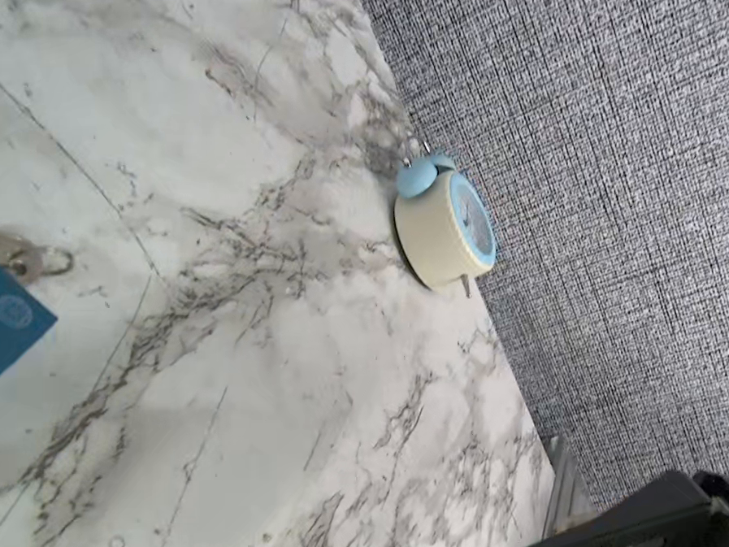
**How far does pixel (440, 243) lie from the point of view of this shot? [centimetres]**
41.9

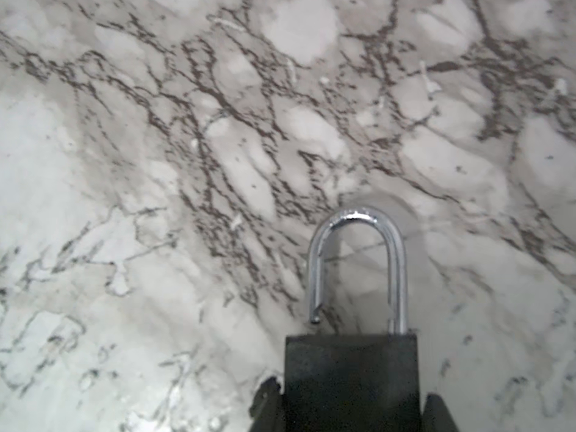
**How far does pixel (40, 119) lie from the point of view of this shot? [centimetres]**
13.5

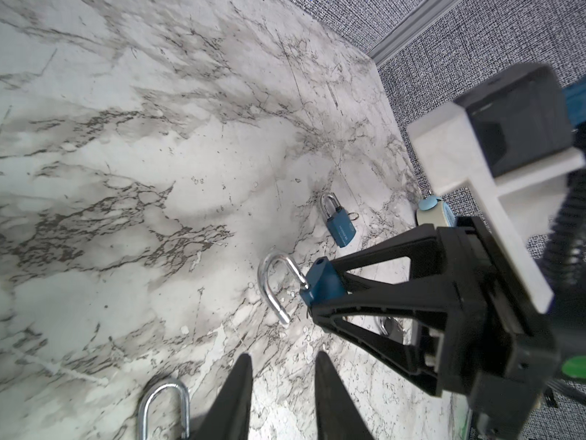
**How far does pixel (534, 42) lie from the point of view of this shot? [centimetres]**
51.5

